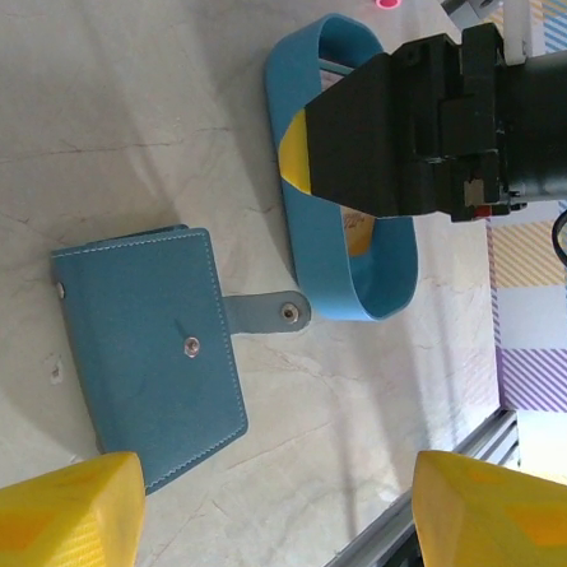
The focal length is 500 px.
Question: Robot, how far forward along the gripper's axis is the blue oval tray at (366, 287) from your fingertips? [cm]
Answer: 26.5 centimeters from the fingertips.

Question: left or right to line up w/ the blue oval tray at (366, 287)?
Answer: Right, no doubt.

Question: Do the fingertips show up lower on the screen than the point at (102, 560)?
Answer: No.

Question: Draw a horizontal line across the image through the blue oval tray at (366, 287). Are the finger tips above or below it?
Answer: In the image, the finger tips are below the blue oval tray at (366, 287).

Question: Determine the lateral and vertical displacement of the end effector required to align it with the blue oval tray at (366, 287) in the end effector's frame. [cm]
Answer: Move the gripper 6.9 centimeters to the right and 8.8 centimeters down.

